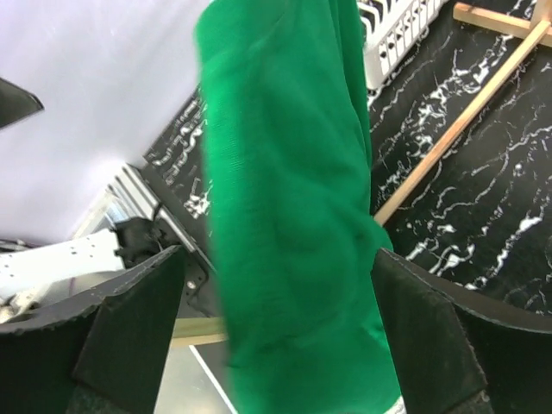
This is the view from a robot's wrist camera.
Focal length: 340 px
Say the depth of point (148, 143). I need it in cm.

About 84.5 centimeters.

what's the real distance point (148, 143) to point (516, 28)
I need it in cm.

About 77.8 centimeters.

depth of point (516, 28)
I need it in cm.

About 52.3 centimeters.

